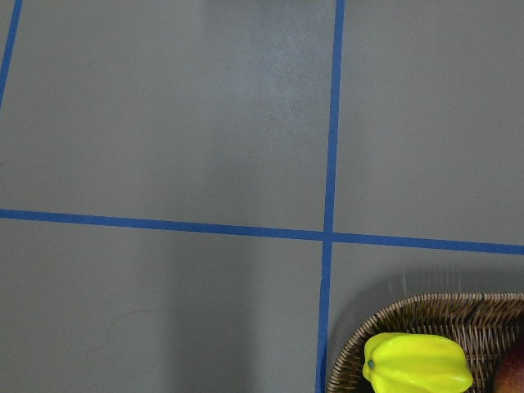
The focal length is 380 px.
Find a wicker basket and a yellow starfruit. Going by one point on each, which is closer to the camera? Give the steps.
Wicker basket: at (485, 322), depth ≈ 38.6 cm
Yellow starfruit: at (404, 362), depth ≈ 33.7 cm
Depths: 33.7 < 38.6
Closer to the camera: yellow starfruit
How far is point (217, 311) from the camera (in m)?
0.41
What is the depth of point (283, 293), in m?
0.41
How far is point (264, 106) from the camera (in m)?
0.44
